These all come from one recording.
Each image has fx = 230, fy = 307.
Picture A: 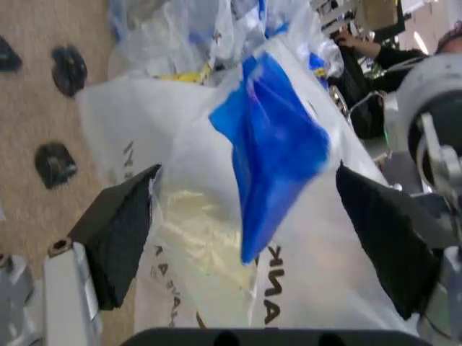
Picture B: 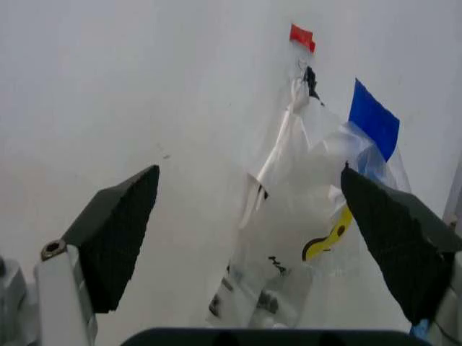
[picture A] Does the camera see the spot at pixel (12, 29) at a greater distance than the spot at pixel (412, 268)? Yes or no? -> yes
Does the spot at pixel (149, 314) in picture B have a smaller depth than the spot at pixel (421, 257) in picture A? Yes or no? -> no
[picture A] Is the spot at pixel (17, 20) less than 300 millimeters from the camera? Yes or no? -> no
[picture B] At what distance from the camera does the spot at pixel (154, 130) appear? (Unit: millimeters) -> 454
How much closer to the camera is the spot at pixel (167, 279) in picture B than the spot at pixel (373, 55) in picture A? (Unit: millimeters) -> 1207
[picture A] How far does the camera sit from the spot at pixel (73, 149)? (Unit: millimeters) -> 423
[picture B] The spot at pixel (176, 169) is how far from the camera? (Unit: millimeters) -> 473
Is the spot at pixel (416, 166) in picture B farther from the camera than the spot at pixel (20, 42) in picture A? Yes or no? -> yes
